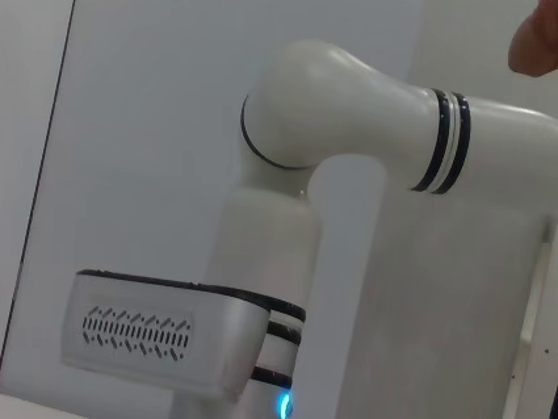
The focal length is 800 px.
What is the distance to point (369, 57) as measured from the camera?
2.912 feet

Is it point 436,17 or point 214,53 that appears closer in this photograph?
point 214,53

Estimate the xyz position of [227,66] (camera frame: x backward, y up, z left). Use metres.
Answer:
(-0.886, 0.160, 0.057)

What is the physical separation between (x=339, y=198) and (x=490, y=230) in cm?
76.4

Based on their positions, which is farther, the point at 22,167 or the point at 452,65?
the point at 452,65

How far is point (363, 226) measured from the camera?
89.3 centimetres

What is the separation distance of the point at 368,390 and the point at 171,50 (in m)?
0.900

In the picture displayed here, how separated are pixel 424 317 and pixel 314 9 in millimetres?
860

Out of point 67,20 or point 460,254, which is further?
point 460,254

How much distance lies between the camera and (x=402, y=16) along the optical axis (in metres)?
0.888

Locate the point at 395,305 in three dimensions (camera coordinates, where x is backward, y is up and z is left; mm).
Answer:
(-1566, -185, -224)

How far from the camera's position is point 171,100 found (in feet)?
2.902

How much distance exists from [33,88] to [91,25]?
10.6 centimetres

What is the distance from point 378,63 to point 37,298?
45.9 cm

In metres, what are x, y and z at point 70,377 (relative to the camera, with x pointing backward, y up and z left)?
(-0.885, -0.187, 0.231)

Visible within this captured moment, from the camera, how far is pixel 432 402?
61.98 inches

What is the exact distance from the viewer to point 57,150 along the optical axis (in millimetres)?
880

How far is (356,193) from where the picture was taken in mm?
889

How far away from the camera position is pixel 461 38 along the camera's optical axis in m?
1.792

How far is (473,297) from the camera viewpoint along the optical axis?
1.572m

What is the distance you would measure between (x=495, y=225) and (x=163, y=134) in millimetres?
891
